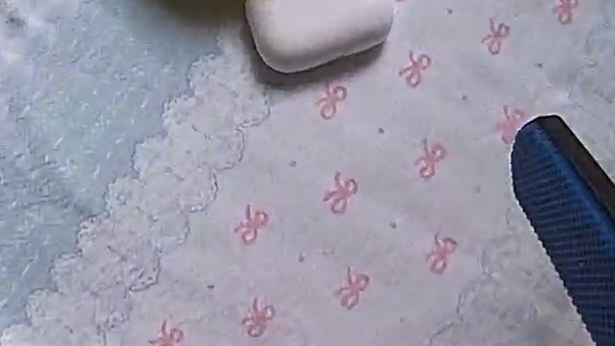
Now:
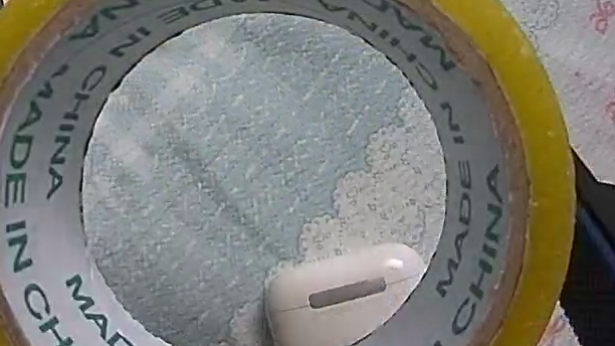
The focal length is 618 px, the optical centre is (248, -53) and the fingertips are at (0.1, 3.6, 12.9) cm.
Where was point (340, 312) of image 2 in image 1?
out of view
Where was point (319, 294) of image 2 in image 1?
out of view
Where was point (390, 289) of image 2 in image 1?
out of view
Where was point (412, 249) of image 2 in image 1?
out of view
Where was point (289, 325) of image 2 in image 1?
[265, 12]
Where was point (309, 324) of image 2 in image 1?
[281, 8]
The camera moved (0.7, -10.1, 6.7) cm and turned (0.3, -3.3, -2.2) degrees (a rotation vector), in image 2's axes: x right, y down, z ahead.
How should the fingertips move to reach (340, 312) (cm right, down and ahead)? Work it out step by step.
Same point in image 1: out of view, so can't triangulate
Depth by eye ≈ 18.3 cm
Right of the camera ≈ 3.1 cm
Down from the camera ≈ 12.5 cm
Offset = (right, down, depth) − fingertips = (3.1, 12.5, 18.3) − (0.1, 3.6, 12.9) = (3.0, 8.9, 5.4) cm
Between the fingers? no
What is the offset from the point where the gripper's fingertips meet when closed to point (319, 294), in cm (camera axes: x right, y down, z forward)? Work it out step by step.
Same point in image 1: out of view, so can't triangulate
Depth by eye ≈ 18.6 cm
Right of the camera ≈ 2.4 cm
Down from the camera ≈ 11.8 cm
Offset = (right, down, depth) − fingertips = (2.4, 11.8, 18.6) − (0.1, 3.6, 12.9) = (2.3, 8.2, 5.7) cm
Between the fingers? no
